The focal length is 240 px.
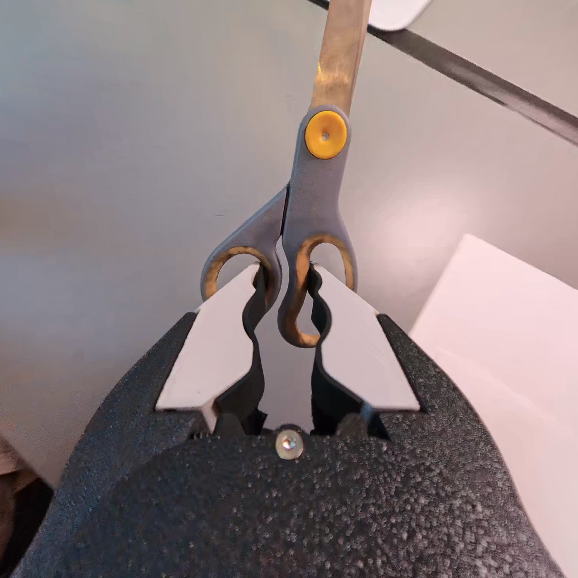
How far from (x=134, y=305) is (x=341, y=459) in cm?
26.4

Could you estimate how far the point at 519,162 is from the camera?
259mm

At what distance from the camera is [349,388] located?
67mm

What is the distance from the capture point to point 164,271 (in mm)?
255

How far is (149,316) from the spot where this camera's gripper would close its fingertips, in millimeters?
176

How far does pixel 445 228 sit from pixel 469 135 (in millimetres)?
113

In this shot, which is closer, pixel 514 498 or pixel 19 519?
pixel 514 498

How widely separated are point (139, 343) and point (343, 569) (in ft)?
0.853

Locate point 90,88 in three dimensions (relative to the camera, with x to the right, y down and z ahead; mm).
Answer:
(-244, -247, 298)

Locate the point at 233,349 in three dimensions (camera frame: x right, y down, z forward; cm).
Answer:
(-1.8, 2.0, 7.9)

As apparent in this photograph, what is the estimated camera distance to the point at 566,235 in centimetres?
24.4

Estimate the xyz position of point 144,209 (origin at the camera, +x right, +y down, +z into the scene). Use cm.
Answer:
(-16.0, -8.7, 26.8)

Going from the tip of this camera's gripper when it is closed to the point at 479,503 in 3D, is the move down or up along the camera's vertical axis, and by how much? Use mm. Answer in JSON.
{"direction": "down", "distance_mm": 56}

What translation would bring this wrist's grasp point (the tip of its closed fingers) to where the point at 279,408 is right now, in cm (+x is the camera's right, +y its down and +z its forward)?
(-0.9, 12.7, 7.6)

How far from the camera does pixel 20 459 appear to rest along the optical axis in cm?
23.5

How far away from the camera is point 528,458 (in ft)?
0.699

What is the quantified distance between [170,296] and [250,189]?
0.142 meters

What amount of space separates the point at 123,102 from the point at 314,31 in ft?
0.813

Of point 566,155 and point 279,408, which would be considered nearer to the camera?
point 279,408

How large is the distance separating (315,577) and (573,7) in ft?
1.854

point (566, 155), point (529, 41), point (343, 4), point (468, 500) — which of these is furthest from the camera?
point (529, 41)

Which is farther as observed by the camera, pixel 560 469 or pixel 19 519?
pixel 19 519

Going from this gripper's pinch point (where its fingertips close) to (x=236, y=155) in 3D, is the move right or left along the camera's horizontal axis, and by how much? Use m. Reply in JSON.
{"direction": "left", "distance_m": 0.059}

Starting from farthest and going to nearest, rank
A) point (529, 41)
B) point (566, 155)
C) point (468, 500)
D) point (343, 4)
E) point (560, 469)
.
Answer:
1. point (529, 41)
2. point (566, 155)
3. point (560, 469)
4. point (343, 4)
5. point (468, 500)

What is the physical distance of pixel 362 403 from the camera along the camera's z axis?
64 mm

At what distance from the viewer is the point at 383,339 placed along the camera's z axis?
83 mm

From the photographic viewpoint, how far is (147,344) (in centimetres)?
24.3
